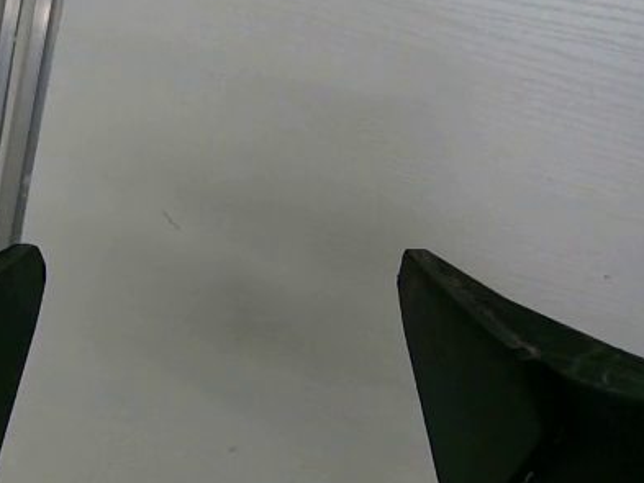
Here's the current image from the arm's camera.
1. distance from camera to the metal rail located at 31,36, in centimetres? Round it.
Approximately 34 centimeters.
2. How distant is the metal rail located at 31,36 from the spot at pixel 557,256, in centimetres? Round it.
My estimate is 30 centimeters.
3. What's the camera depth reading for the spot at pixel 113,94, in centimetres? Round it.
The spot at pixel 113,94 sits about 34 centimeters away.
4. Can you see whether the spot at pixel 441,202 or the spot at pixel 595,352 is farther from the camera?
The spot at pixel 441,202 is more distant.
5. How far away from the viewer does the spot at pixel 557,256 sit, in centimetres? Round it.
Roughly 32 centimeters.
